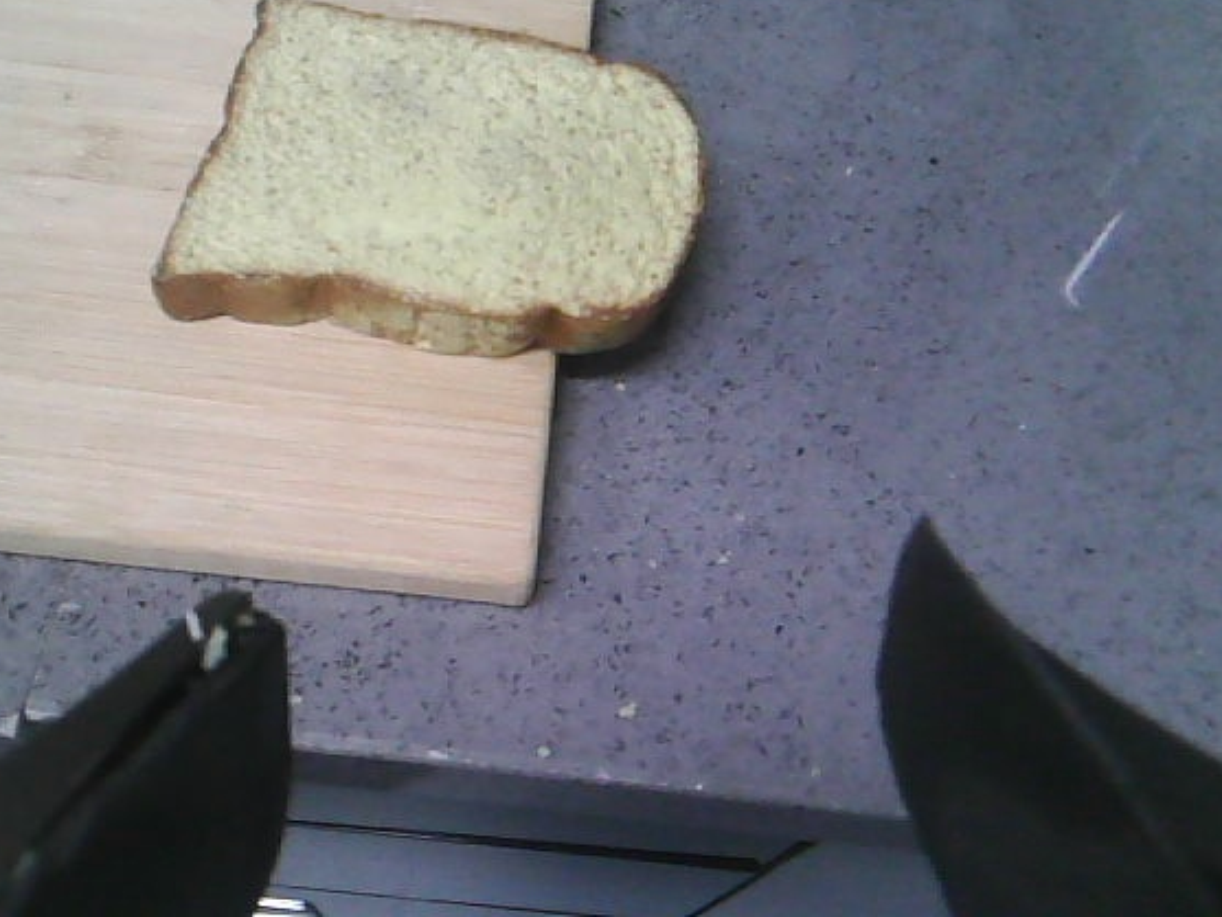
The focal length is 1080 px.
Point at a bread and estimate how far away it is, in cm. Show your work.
Location: (426, 183)
Edges: (208, 152), (692, 237)
Apparent size = sqrt((692 - 208)^2 + (237 - 152)^2) = 491 px
True size ≈ 13.8 cm
Depth = focal length * true size / apparent size = 1080 * 13.8 / 491 = 30.4 cm
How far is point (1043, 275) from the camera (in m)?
0.347
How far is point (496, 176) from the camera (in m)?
0.307
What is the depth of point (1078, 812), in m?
0.075
